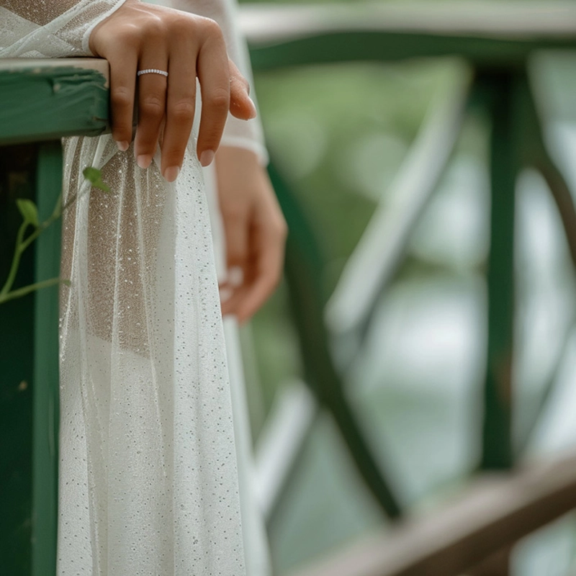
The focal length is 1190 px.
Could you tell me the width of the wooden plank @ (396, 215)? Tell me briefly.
Roughly 0.06m.

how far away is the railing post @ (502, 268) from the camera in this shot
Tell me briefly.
1.79m or so.

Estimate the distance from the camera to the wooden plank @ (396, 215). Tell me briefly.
Approximately 1.74m.

